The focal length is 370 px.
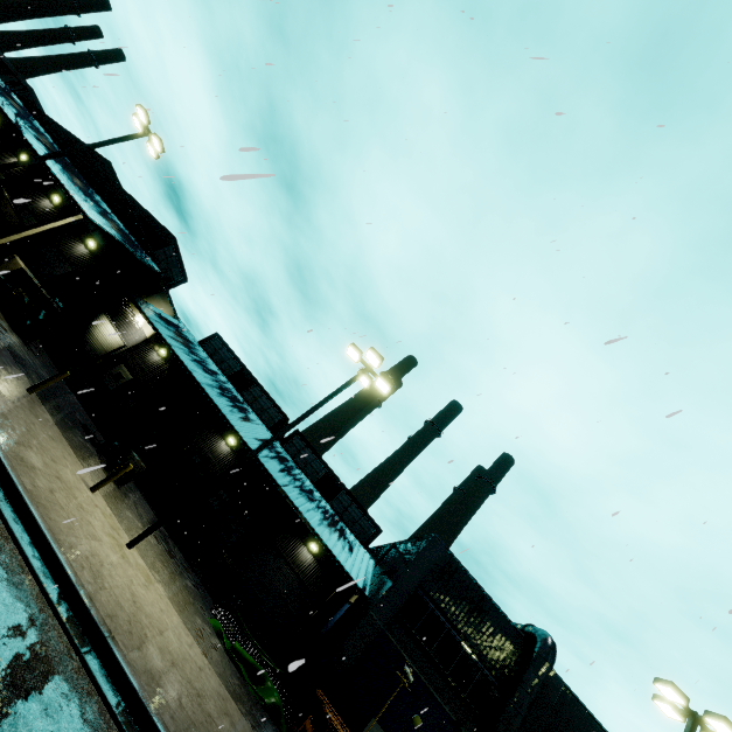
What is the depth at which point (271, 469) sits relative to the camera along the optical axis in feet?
71.9

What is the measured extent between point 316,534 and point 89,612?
1485 centimetres

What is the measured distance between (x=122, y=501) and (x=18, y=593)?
1016cm

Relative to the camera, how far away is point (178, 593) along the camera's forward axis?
13021mm

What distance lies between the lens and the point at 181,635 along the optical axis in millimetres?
9882

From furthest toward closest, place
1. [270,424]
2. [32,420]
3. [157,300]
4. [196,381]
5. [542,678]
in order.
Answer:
1. [270,424]
2. [157,300]
3. [196,381]
4. [542,678]
5. [32,420]

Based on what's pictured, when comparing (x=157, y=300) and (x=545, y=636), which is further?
(x=157, y=300)

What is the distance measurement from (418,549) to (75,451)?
1651 cm

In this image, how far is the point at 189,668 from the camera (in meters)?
8.86

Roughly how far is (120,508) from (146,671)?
8442mm

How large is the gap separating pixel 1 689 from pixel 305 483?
22.3 metres

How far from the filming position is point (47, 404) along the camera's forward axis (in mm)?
13912

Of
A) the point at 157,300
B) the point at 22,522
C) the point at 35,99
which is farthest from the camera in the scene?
the point at 35,99

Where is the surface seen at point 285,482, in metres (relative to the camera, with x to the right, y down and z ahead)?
(-4.85, 7.00, 22.34)

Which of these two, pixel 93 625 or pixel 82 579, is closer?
pixel 93 625

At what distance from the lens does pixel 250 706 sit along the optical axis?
39.1ft

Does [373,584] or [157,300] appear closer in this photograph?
[373,584]

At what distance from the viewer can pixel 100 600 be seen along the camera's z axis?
7.04m

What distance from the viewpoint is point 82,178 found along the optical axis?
27.8 metres

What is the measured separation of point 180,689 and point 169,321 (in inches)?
1000

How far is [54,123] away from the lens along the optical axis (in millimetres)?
30296

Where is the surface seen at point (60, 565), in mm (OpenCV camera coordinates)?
(-5418, 3535, 6575)

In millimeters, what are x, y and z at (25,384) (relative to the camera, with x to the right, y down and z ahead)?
(-11253, 625, 12244)
